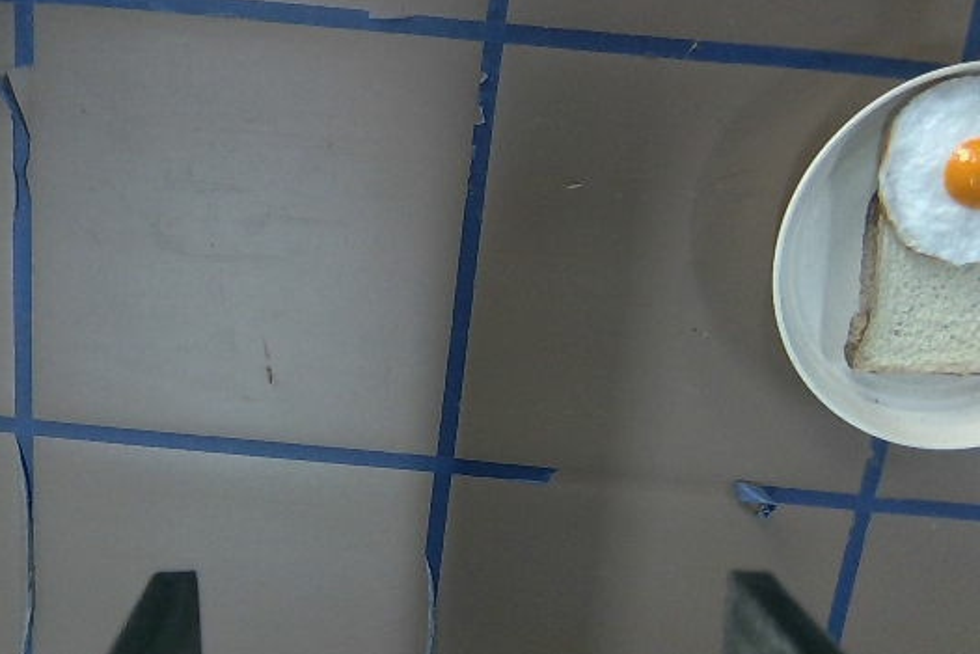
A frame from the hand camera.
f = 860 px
**quick one: does the plate at (915, 410) have to move left or right to line up with the gripper? Return JSON.**
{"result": "left"}

**On which side of the gripper does the bread at (915, 325) appear in the picture, right or left? Return JSON.**
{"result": "right"}

